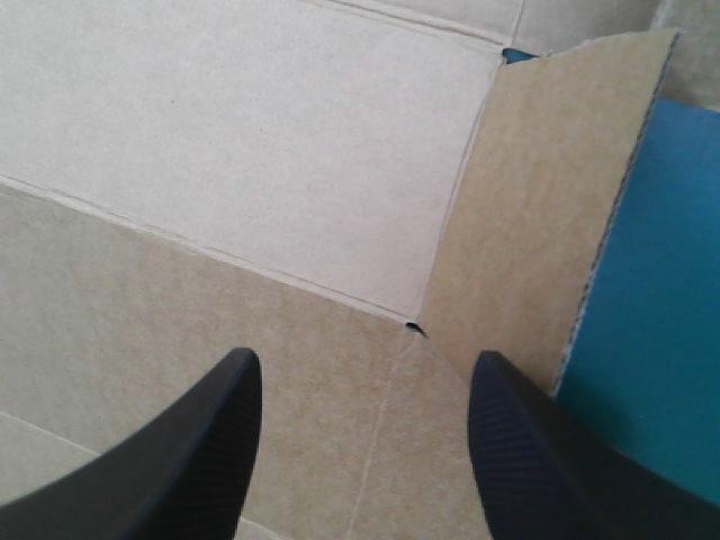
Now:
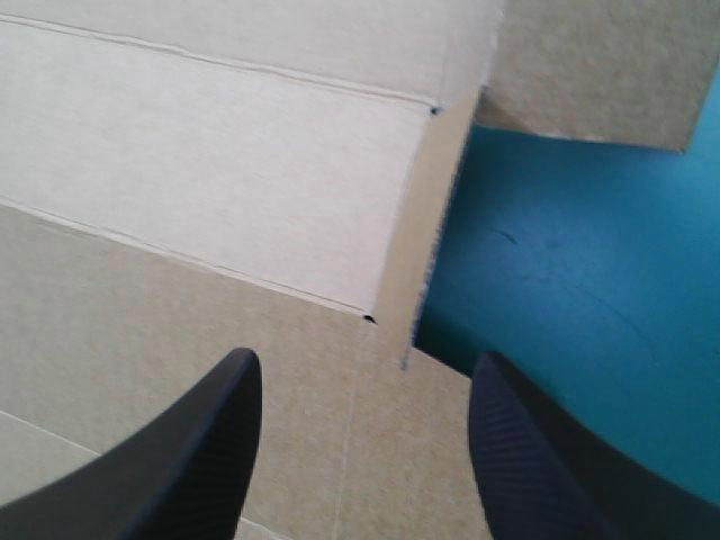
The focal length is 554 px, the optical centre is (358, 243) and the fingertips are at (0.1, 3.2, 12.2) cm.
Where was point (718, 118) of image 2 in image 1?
out of view
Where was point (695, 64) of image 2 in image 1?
out of view
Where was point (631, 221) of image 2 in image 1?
out of view
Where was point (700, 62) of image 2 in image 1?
out of view
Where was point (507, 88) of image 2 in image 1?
[688, 34]
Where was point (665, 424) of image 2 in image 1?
out of view
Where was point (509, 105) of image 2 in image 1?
[683, 61]
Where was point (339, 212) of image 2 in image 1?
[373, 186]
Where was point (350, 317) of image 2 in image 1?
[388, 323]
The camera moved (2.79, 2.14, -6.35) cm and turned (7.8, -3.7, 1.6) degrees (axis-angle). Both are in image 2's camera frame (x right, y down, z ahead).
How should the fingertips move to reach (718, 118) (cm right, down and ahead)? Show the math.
In image 1: out of view, so can't triangulate
Estimated depth: about 21.0 cm
Right of the camera: about 13.5 cm
Down from the camera: about -4.7 cm
From the fingertips = (right, down, depth) - fingertips = (13.5, -4.7, 21.0) - (0.1, 3.2, 12.2) = (13.4, -7.9, 8.8) cm
Between the fingers? no
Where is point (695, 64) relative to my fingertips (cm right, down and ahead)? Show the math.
In image 1: out of view, so can't triangulate
Estimated depth: about 20.3 cm
Right of the camera: about 12.2 cm
Down from the camera: about -6.5 cm
From the fingertips = (right, down, depth) - fingertips = (12.2, -6.5, 20.3) - (0.1, 3.2, 12.2) = (12.1, -9.7, 8.1) cm
Between the fingers? no
